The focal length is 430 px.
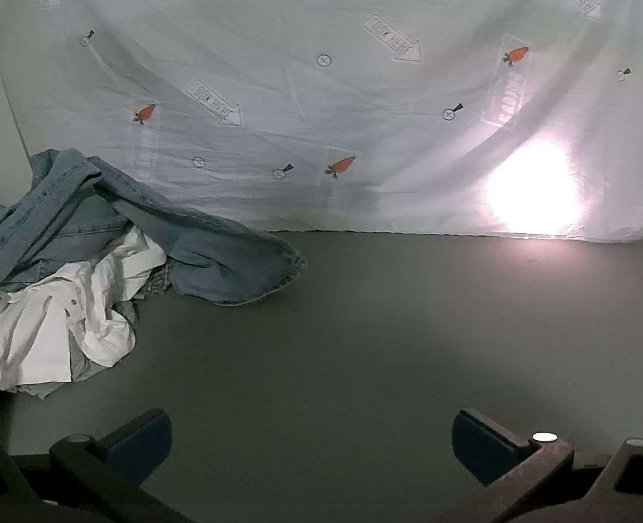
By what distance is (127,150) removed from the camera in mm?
935

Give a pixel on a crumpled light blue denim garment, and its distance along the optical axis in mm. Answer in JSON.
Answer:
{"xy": [96, 216], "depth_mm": 599}

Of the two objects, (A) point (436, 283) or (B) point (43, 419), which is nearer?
(B) point (43, 419)

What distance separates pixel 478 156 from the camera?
0.884 metres

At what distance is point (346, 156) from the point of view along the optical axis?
0.914 m

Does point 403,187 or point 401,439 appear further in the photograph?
point 403,187

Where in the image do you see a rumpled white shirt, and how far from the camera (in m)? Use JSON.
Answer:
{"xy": [56, 319], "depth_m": 0.541}

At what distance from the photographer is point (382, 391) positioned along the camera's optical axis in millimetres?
466

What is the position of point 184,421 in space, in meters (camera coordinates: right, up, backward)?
(-0.155, -0.178, -0.443)

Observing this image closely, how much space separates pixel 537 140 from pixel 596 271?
1.094ft

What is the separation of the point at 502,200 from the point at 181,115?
2.459 ft

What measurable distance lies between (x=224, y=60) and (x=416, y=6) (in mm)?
406

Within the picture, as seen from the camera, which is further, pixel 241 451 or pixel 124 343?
pixel 124 343

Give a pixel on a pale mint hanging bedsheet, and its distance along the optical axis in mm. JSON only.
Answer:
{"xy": [313, 68], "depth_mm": 822}

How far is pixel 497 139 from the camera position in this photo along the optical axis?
859 millimetres

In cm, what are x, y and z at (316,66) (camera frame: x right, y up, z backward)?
(-0.9, 40.2, -81.9)

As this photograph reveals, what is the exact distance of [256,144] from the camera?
2.998 feet

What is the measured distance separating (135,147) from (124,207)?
310mm

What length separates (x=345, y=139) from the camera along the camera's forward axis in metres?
0.894

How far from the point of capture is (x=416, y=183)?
0.931m
